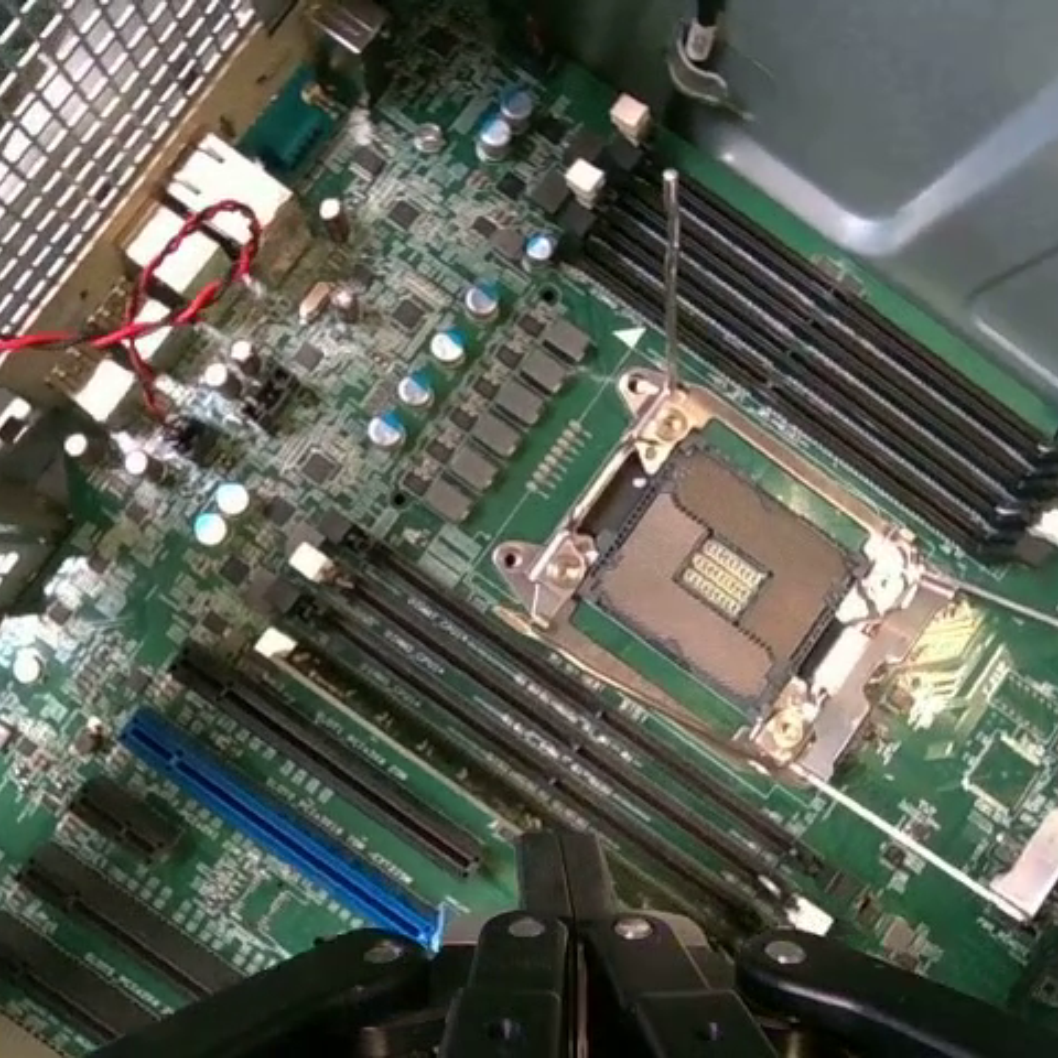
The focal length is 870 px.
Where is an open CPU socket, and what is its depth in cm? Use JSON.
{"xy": [719, 563], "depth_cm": 22.7}
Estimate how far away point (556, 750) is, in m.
0.223
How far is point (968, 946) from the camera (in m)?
0.225
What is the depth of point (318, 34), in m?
0.208
